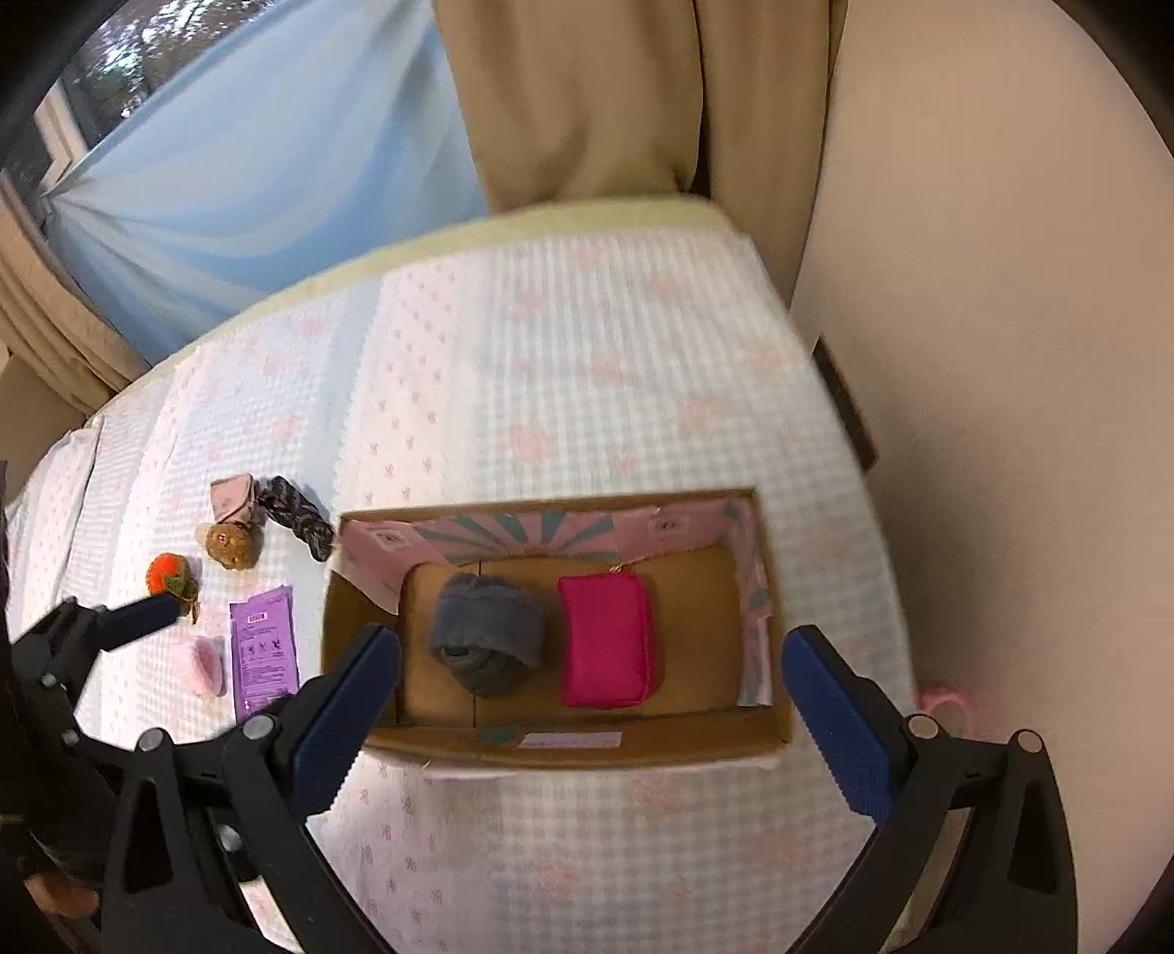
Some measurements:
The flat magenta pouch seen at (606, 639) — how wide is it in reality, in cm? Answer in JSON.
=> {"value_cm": 6.6}
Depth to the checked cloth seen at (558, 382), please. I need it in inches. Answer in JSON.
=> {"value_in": 18.3}
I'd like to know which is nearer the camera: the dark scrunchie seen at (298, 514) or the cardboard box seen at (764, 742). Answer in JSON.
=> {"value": "cardboard box"}
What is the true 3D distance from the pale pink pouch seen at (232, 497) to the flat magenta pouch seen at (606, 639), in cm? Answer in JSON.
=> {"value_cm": 46.8}
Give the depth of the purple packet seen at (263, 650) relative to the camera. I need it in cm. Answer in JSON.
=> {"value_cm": 38.2}
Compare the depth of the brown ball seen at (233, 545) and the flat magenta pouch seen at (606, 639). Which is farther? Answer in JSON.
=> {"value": "brown ball"}
